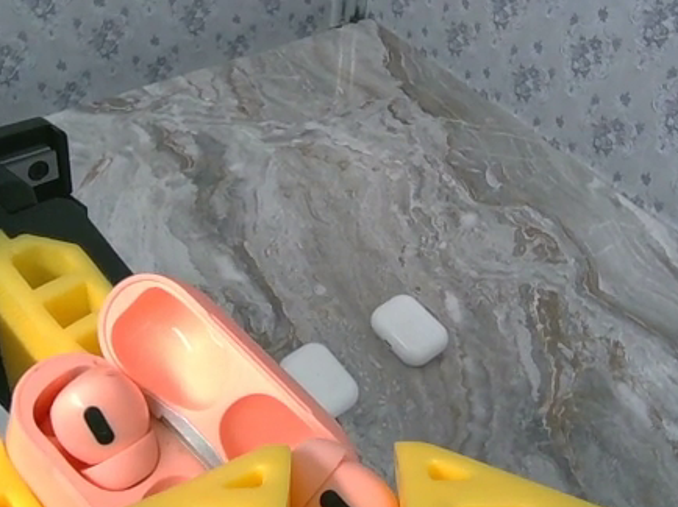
Q1. Determine the length of the earbud at 99,414.
A1. About 2.1cm.

Q2. How far away does the earbud at 99,414 sit from the point where this was shot?
A2. About 10.1cm.

